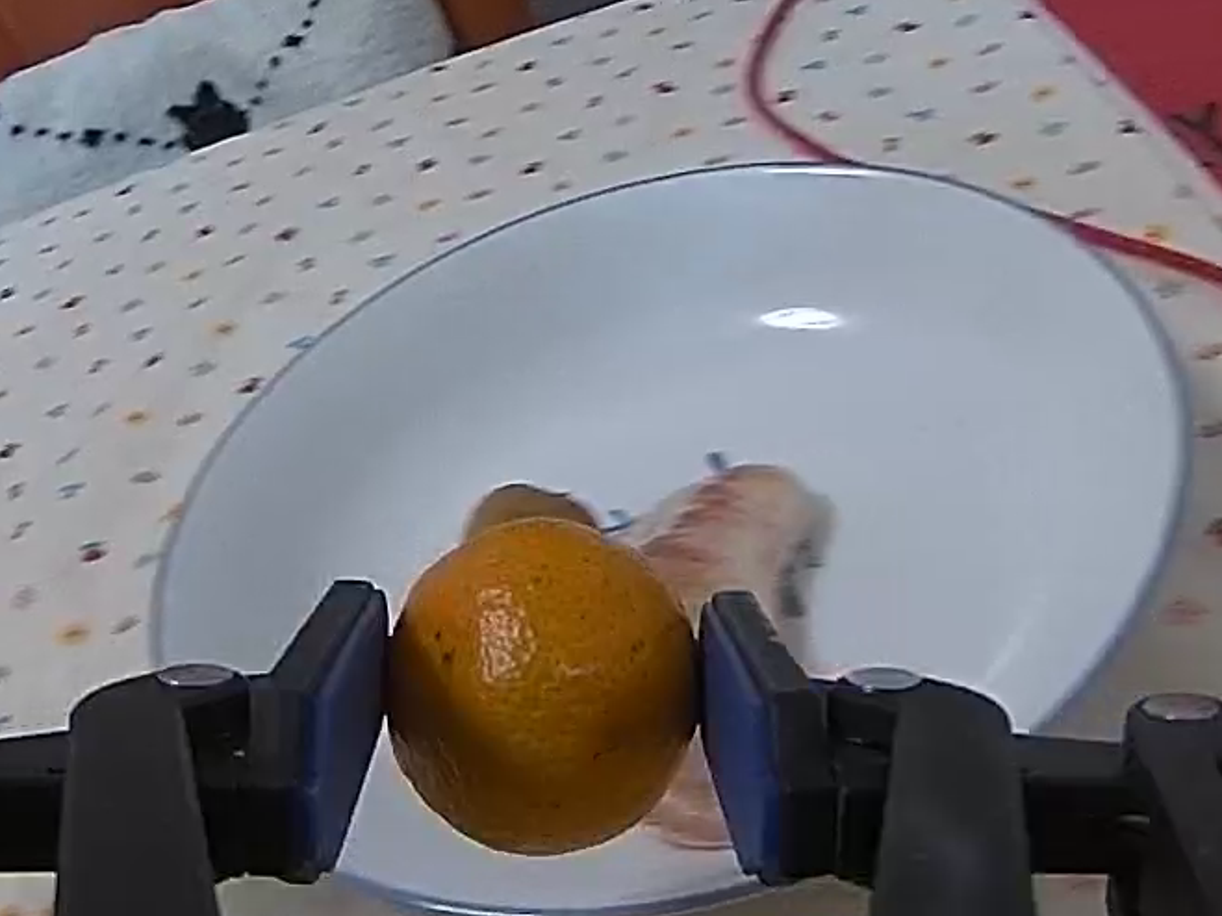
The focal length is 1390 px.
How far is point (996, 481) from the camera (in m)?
0.26
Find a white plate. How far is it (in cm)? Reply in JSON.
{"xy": [918, 345], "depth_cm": 29.9}
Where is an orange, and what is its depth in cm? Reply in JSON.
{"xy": [536, 648], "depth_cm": 12.0}
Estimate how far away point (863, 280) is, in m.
0.32
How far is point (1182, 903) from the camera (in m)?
0.07
